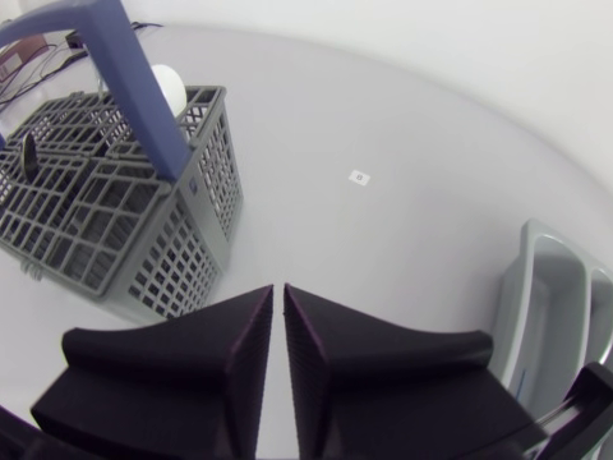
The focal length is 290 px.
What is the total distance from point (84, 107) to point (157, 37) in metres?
0.55

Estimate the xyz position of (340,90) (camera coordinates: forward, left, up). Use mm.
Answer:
(367, -50, 192)

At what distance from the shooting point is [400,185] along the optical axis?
27.9 centimetres

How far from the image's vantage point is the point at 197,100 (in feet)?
0.52

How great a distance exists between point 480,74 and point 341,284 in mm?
394

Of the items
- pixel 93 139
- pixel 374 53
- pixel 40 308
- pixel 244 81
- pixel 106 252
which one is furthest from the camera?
pixel 374 53

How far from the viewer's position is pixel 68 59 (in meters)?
0.53

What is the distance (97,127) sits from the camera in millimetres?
151

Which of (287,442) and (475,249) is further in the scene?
(475,249)

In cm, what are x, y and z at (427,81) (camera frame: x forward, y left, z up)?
(39.6, -20.0, 23.5)

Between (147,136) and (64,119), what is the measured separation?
0.15 m

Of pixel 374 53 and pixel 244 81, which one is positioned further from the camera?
pixel 374 53

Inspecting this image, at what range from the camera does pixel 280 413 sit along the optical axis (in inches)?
6.81

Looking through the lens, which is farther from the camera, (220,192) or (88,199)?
(220,192)

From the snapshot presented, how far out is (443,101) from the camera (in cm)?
36.8

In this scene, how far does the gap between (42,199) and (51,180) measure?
15mm

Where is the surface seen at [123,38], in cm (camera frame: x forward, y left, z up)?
(7.1, 6.4, 6.7)

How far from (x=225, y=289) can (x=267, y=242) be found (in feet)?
0.17

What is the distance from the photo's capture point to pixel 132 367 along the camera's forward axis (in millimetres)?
36

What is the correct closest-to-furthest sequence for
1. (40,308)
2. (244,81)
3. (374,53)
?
(40,308) < (244,81) < (374,53)

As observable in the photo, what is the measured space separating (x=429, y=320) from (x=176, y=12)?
82.0 centimetres

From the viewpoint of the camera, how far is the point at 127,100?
8.6 cm

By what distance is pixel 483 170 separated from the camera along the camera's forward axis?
0.972 ft
